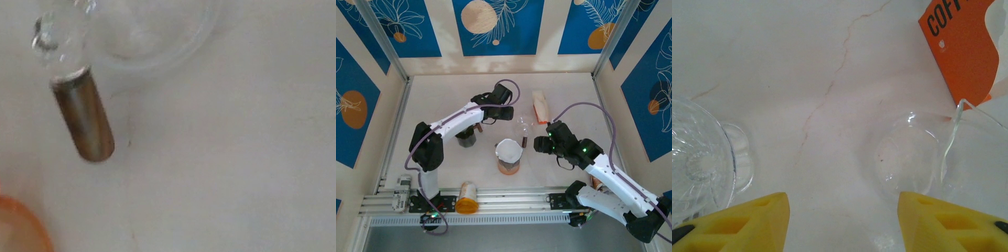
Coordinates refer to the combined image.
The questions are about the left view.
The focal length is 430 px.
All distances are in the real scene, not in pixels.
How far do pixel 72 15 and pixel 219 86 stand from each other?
0.375 ft

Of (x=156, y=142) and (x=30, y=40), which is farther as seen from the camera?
(x=30, y=40)

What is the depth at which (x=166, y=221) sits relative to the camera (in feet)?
0.858

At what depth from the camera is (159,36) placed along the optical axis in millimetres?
285

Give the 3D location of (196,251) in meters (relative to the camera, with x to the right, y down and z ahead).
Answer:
(0.017, 0.074, 0.255)

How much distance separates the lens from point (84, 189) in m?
0.276

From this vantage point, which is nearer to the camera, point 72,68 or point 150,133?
point 72,68

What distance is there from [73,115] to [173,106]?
8.1 cm

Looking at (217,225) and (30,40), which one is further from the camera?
(30,40)

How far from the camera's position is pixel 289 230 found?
0.810 feet

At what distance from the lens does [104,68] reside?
288mm

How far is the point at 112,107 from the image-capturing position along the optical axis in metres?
0.282

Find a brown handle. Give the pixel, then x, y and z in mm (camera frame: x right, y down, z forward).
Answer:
(83, 116), at (-41, -5, 210)

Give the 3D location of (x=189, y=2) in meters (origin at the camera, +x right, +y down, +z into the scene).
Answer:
(0.013, -0.080, 0.285)

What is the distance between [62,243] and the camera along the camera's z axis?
0.272 meters

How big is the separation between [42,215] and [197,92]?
0.420 ft

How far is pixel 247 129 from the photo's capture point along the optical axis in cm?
26.2

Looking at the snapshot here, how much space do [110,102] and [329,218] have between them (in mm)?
149
